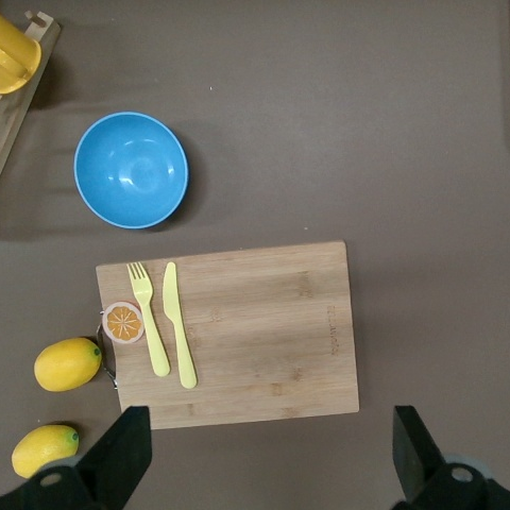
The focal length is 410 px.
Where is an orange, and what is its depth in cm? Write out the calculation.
Position in the image: (121, 319)
Edge pixels: (102, 322), (142, 322)
Span in the image = 142 - 102 = 40 px
Actual span ≈ 5.5 cm
Distance = focal length × actual span / span in the image = 410 × 5.5 / 40 = 56.4 cm
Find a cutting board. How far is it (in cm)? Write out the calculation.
Position in the image: (268, 310)
Edge pixels: (113, 347), (352, 326)
Span in the image = √((352 - 113)² + (347 - 326)²) = 240 px
Actual span ≈ 32.3 cm
Distance = focal length × actual span / span in the image = 410 × 32.3 / 240 = 55.2 cm
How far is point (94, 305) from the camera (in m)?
0.560
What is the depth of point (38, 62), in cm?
46.4
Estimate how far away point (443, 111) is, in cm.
51.7
